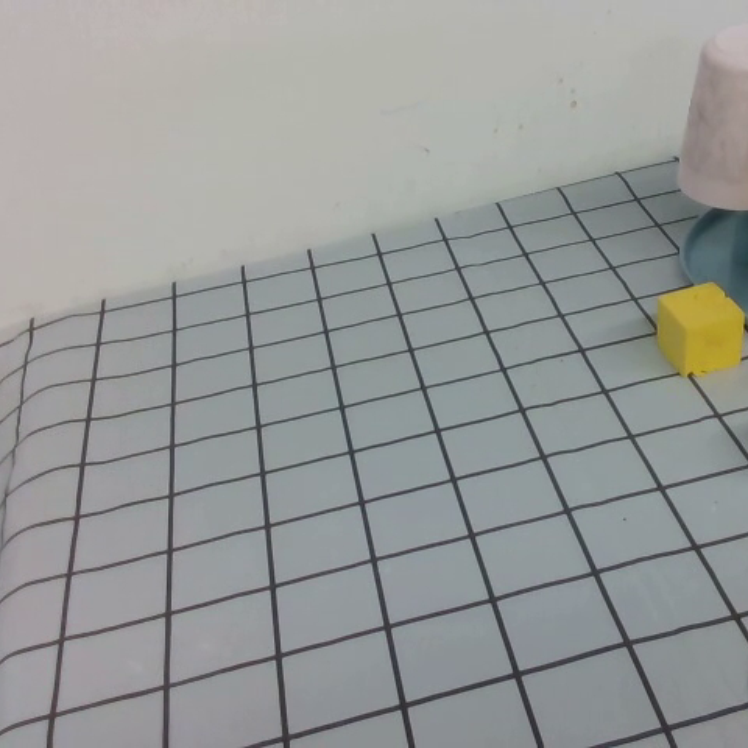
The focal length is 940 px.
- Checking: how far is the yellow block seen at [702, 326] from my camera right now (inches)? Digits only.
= 20
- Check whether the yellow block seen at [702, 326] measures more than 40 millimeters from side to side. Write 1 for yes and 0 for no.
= 1
